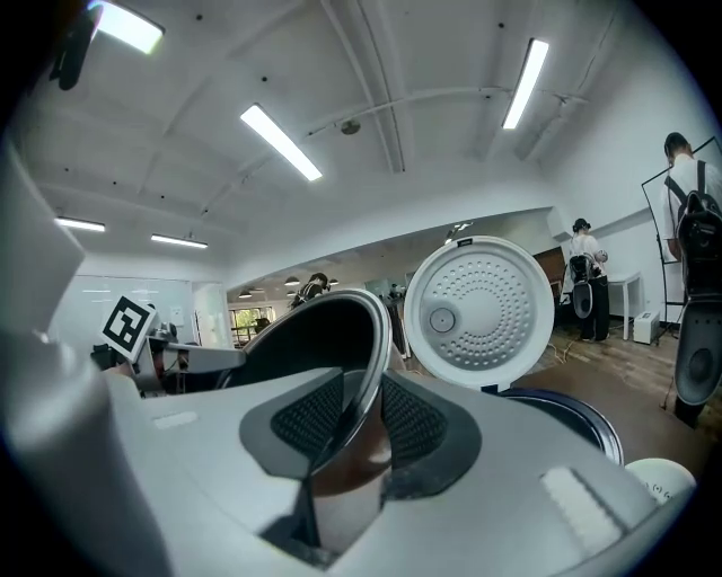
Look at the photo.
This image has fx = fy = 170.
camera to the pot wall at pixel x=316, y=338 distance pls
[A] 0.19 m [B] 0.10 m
A
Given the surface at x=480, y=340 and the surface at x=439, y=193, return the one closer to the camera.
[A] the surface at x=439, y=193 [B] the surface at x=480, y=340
B
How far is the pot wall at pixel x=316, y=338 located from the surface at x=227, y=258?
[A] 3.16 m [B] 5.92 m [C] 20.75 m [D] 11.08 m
B
